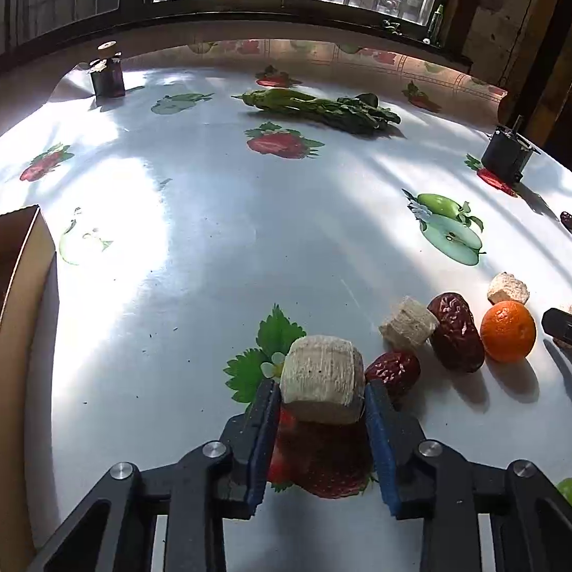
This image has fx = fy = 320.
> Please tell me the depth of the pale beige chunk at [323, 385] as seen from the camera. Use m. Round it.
0.11 m
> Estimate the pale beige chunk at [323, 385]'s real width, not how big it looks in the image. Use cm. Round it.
3 cm
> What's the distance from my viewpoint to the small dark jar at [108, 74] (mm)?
324 mm
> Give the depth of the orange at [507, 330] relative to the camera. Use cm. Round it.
15 cm
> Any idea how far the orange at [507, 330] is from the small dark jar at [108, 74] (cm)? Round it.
62 cm
